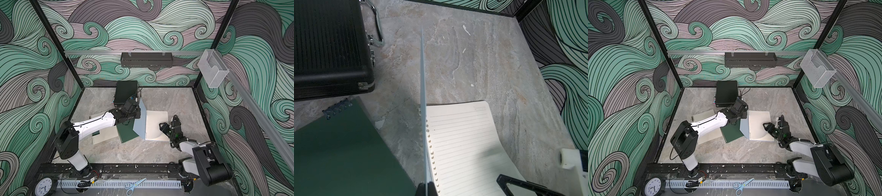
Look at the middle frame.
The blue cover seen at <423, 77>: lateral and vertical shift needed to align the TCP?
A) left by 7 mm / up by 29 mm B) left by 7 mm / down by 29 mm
A) left by 7 mm / up by 29 mm

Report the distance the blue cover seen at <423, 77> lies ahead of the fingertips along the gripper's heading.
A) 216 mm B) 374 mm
A) 216 mm

